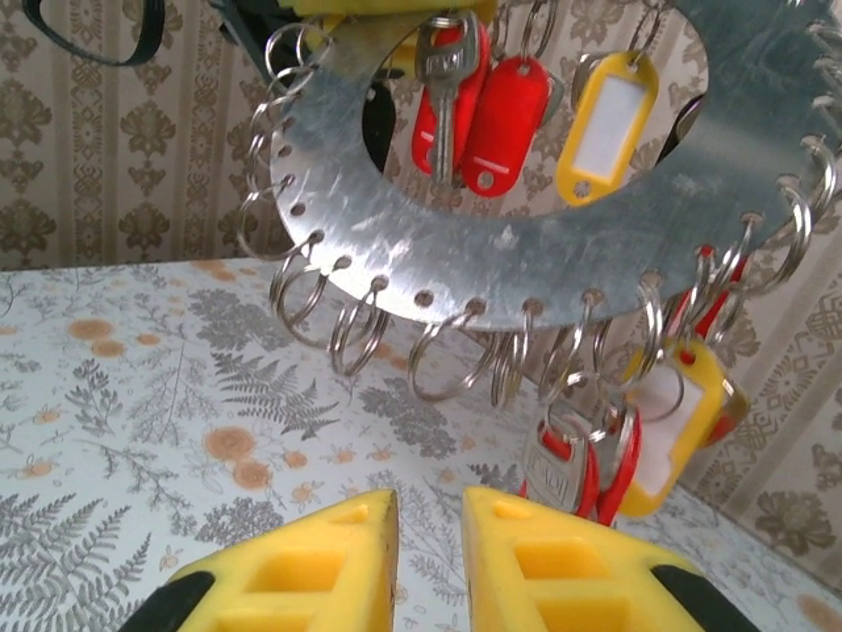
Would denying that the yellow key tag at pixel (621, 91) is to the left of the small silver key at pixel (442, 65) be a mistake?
no
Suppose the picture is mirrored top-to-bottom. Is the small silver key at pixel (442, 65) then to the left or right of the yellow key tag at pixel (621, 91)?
left
